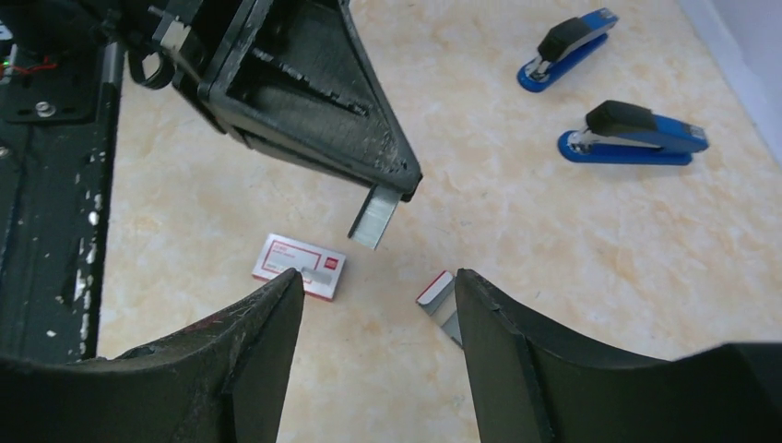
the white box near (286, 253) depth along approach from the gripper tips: 4.6 in
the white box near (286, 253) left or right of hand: Left
